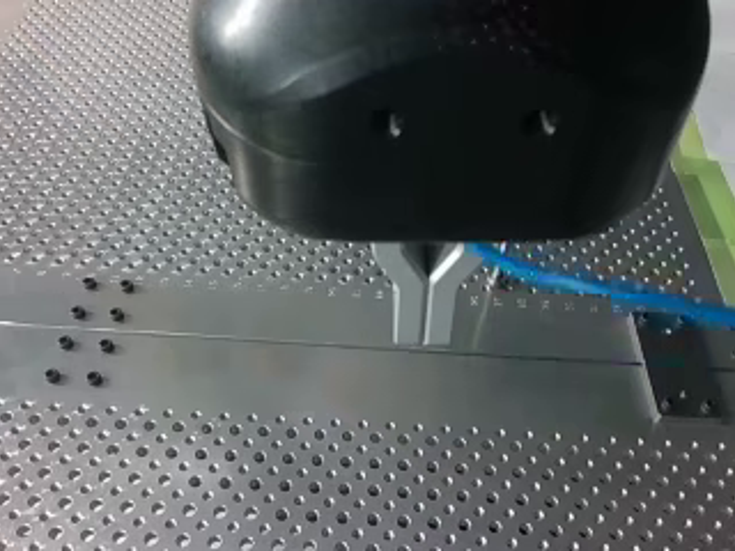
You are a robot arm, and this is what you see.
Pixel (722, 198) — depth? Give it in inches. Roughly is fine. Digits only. 27
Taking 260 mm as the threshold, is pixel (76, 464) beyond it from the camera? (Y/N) Y
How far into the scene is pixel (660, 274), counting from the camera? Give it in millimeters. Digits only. 613
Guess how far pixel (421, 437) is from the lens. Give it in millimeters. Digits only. 495
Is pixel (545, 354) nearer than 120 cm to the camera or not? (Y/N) Y
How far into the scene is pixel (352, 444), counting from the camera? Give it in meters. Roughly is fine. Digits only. 0.49
